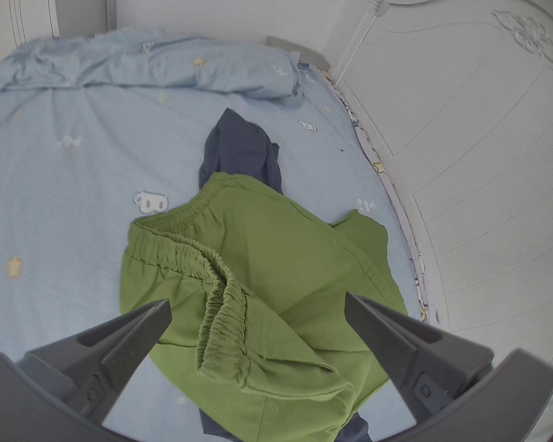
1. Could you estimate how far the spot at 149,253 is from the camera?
16.1 cm
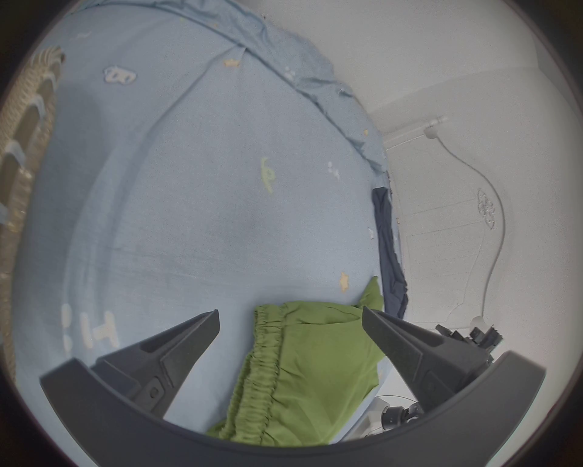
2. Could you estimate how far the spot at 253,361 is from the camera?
11.0 cm
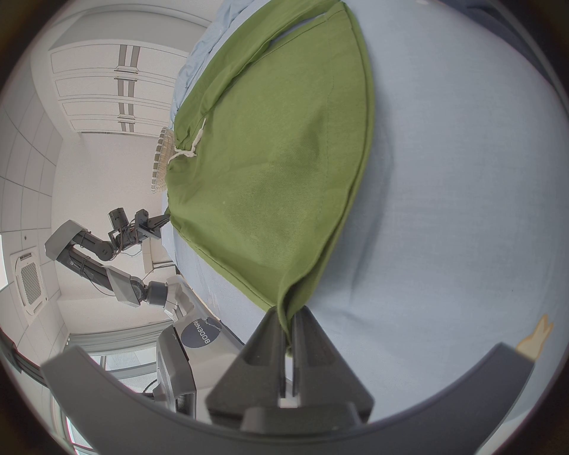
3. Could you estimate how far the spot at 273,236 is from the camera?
11.4 cm
